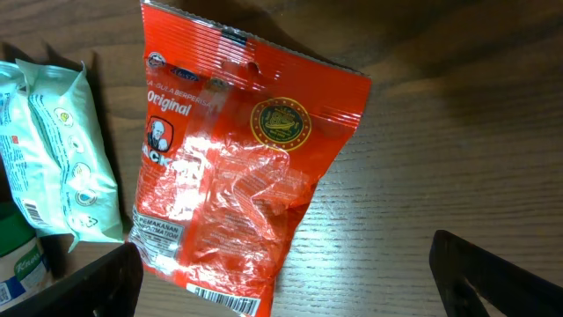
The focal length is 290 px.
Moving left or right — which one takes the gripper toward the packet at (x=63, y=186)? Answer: left
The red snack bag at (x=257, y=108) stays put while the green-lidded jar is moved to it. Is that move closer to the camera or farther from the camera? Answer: closer
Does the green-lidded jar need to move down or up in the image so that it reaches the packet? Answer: up
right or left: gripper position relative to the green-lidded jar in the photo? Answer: right
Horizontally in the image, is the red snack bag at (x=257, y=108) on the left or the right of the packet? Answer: right
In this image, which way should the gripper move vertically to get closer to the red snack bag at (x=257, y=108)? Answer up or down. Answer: up
